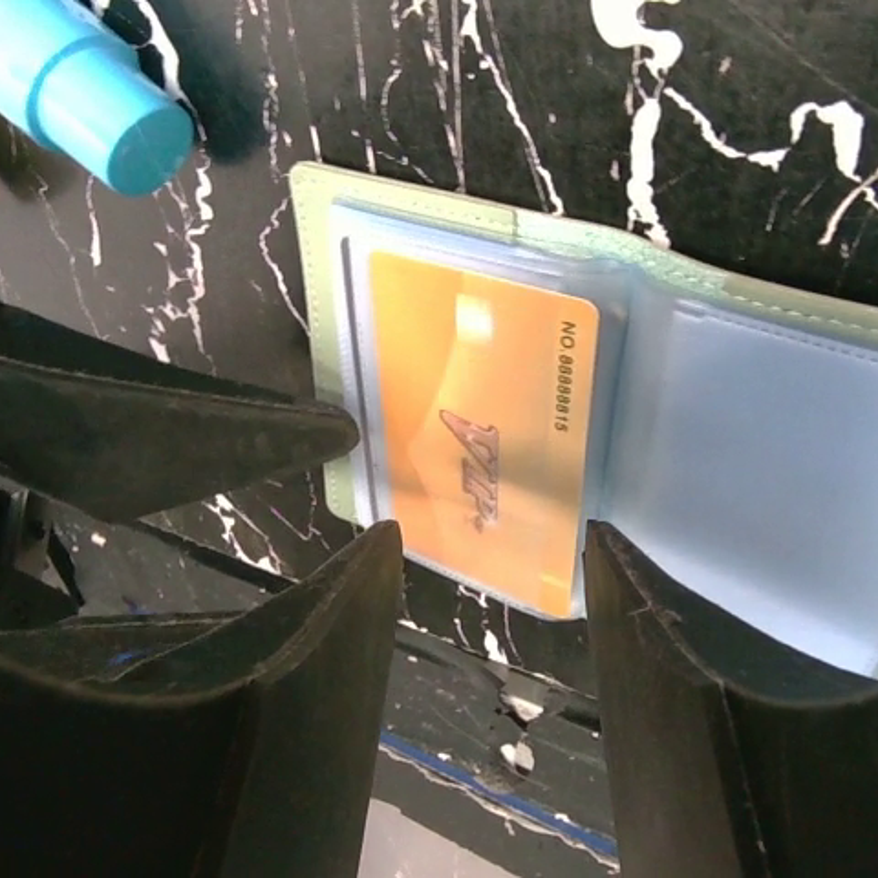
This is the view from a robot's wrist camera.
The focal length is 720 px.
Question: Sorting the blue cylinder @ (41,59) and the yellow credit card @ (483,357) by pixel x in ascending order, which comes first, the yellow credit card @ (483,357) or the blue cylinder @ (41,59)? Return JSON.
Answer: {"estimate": "the blue cylinder"}

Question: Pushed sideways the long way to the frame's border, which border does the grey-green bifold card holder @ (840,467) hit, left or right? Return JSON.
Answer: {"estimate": "left"}

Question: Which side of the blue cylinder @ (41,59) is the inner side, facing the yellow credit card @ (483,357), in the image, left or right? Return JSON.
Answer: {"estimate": "right"}

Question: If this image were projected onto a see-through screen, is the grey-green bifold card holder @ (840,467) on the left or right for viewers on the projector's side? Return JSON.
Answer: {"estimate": "right"}

